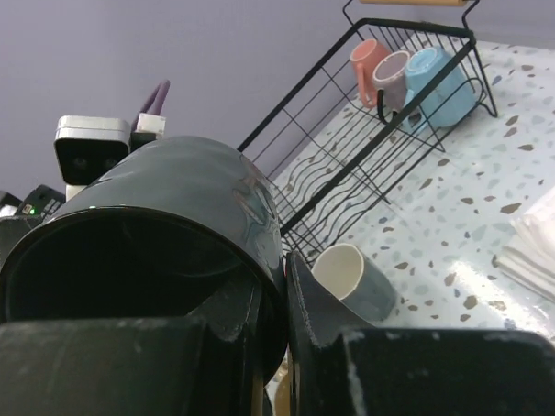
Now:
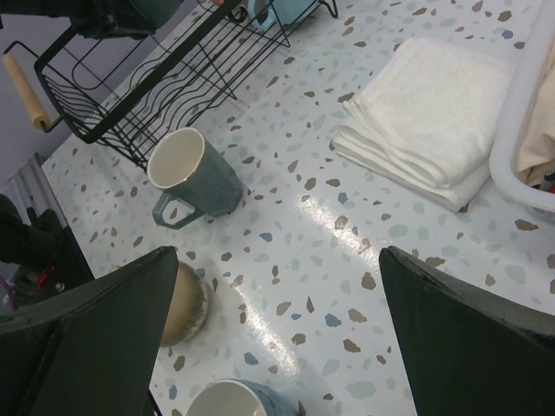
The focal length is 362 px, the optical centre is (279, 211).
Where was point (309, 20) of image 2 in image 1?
[465, 120]
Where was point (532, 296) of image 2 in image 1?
out of view
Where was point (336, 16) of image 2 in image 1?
[495, 116]
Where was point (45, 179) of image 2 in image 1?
hidden
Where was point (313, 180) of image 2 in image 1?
[473, 298]
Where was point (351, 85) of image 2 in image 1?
[517, 194]
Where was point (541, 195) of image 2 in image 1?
out of view
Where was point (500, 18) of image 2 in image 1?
out of view
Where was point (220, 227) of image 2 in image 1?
hidden
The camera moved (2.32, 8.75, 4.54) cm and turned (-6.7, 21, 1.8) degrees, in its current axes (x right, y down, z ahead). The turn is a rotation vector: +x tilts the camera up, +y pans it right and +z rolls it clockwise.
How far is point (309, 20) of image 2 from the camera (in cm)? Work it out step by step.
Same point in image 1: (465, 120)
Lens distortion: small
With the camera's turn undone = (465, 120) rotated by (6.7, -21, -1.8) degrees = (318, 82)
Shift in y = 82 - 20 = 62 px
Pixels from centre = 82 - 211 = -129 px
Depth = (focal length * move down - pixels from centre * move ahead) / shift = (362 * 8.75 - (-129) * 4.54) / 62 = (3167.5 - (-585.66)) / 62 = 3753.16 / 62 = 60.5 cm
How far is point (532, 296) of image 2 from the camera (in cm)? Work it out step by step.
Same point in image 1: out of view, so can't triangulate
Depth by eye: about 32.2 cm
